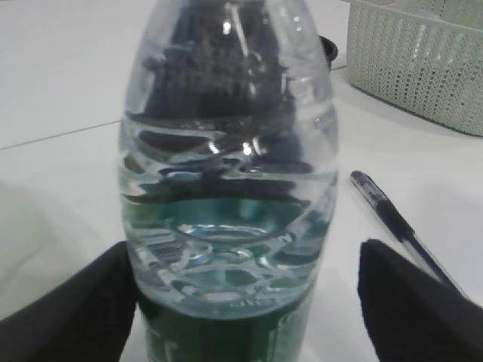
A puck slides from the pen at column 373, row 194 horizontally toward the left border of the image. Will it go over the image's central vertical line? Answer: yes
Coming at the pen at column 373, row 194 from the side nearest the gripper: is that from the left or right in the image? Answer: left
